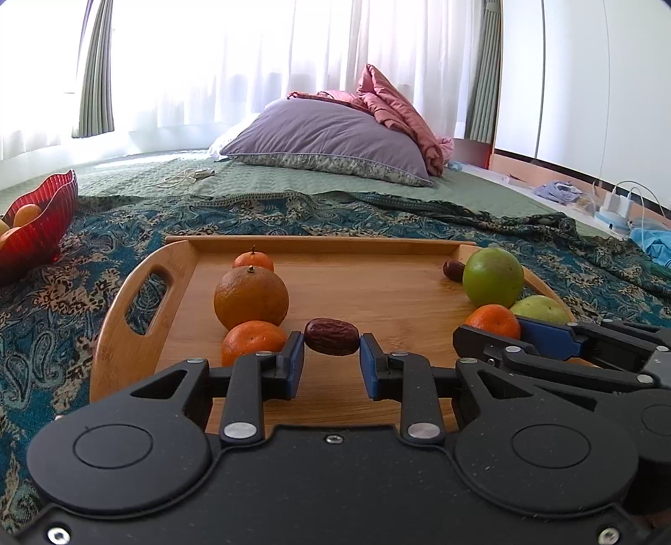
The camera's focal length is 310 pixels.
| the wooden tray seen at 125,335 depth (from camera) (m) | 0.162 |
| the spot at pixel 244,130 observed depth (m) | 0.975 |
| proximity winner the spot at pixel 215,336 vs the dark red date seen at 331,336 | dark red date seen at 331,336 |
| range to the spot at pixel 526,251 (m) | 0.447 |
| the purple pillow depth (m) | 0.909 |
